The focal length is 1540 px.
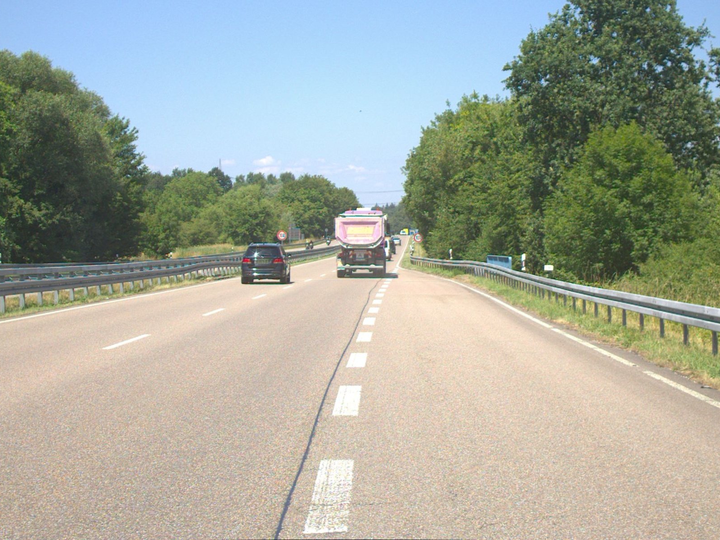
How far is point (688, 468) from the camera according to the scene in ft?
35.7

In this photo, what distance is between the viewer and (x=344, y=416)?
46.2 ft

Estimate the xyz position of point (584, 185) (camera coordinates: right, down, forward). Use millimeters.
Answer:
(7365, -2771, 50689)

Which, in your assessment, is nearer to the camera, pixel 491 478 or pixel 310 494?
pixel 310 494

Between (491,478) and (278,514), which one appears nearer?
(278,514)

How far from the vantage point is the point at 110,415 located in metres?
13.9

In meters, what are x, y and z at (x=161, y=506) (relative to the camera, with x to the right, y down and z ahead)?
(-1.17, 1.39, 9.11)

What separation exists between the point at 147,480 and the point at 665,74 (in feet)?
166

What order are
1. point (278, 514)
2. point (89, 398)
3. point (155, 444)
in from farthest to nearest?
point (89, 398) → point (155, 444) → point (278, 514)

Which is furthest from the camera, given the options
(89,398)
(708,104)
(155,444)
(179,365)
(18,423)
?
(708,104)

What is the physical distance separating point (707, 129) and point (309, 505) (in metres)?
48.3

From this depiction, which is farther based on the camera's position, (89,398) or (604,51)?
(604,51)

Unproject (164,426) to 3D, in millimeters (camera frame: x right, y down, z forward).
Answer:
(-1668, 1323, 13105)

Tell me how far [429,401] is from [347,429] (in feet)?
8.71

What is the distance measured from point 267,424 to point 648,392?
202 inches

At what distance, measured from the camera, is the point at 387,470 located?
10.7 meters

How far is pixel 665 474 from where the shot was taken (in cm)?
1066

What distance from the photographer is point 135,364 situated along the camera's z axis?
785 inches

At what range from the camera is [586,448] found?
12.0m

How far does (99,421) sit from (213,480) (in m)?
3.60

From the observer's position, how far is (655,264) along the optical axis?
137 ft

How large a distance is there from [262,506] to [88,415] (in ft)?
17.0

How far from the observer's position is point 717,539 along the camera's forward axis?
819 cm
